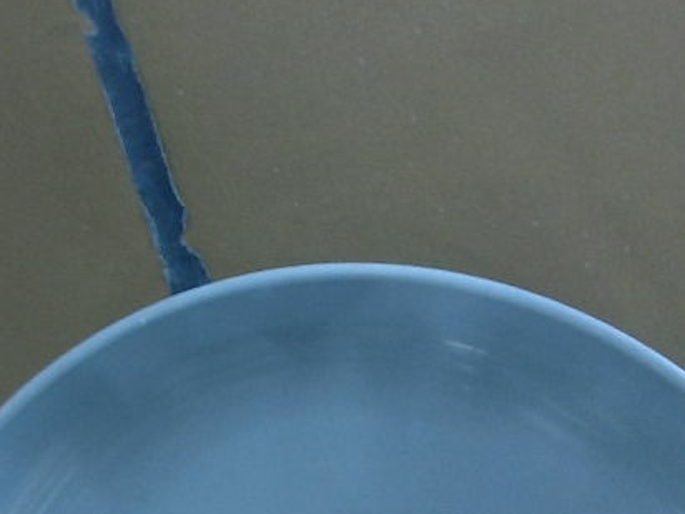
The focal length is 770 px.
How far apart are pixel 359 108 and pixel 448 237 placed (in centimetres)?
3.6

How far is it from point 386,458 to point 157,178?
0.08 m

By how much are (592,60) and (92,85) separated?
0.381 feet

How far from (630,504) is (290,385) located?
0.242ft

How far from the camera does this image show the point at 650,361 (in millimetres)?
144

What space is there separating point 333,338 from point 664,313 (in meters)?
0.07

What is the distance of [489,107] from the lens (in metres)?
0.18

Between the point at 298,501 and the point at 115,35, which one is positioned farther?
the point at 115,35

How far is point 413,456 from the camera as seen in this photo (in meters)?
0.16

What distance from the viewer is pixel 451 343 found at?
156 mm

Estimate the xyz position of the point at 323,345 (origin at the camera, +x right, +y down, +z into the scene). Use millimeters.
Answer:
(-4, 18, 160)

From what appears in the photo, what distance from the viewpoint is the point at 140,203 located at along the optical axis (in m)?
0.18

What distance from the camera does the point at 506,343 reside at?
0.15 m

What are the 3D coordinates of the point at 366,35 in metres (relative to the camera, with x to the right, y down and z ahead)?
(0.005, -0.051, 0.184)

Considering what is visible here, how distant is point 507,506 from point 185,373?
0.07 meters

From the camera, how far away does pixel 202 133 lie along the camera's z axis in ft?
0.60

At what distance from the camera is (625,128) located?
17.8 centimetres

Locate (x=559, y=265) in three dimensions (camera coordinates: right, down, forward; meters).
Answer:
(0.047, 0.002, 0.173)

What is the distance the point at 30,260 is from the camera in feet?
0.59

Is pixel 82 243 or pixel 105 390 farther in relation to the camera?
pixel 82 243
